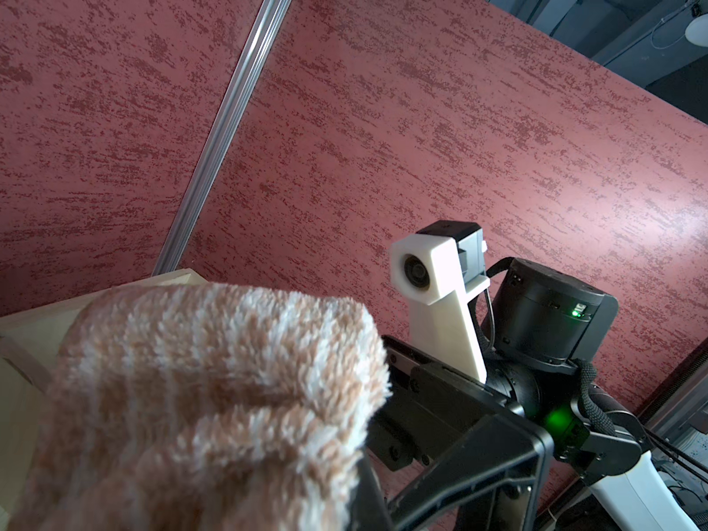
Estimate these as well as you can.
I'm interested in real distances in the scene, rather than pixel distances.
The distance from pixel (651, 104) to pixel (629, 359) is 43.8 cm.
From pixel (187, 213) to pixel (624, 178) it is 89.0 cm.
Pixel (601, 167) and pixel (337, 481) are 71.1 cm apart.
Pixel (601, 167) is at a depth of 57.5 cm.
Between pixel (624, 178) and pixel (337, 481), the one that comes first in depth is pixel (337, 481).
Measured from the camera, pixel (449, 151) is 60.3 cm away.
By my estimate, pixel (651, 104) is 55.1 cm from the camera.
